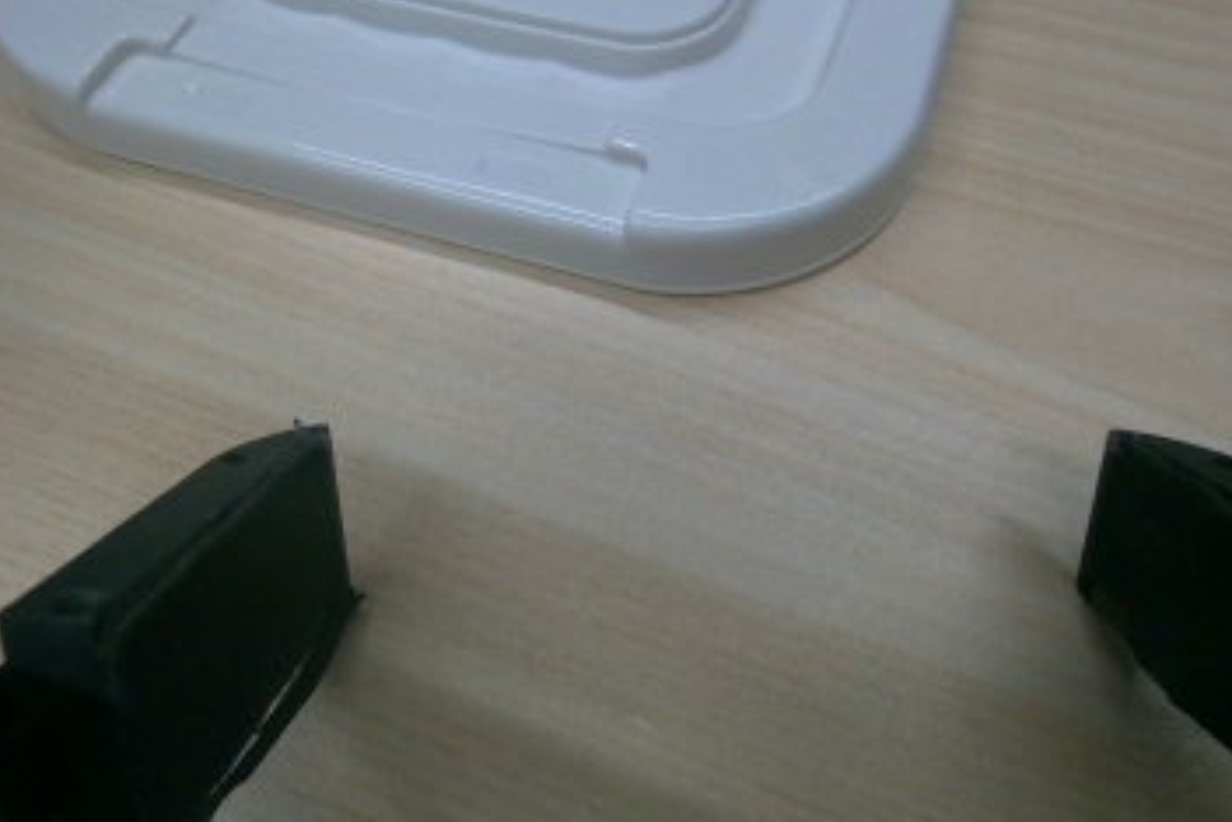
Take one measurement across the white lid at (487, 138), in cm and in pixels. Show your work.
Actual size ≈ 13.9 cm
Endpoints: (75, 138), (915, 138)
Apparent size = 915 − 75 = 840 px
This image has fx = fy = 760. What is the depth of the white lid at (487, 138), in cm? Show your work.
Depth = focal length × actual size ÷ apparent size = 760 × 13.9 ÷ 840 = 12.6 cm
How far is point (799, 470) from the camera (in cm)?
10.4
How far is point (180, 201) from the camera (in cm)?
12.7
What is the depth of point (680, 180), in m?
0.11
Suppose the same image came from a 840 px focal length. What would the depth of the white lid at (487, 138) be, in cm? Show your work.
Depth = focal length × actual size ÷ apparent size = 840 × 13.9 ÷ 840 = 13.9 cm
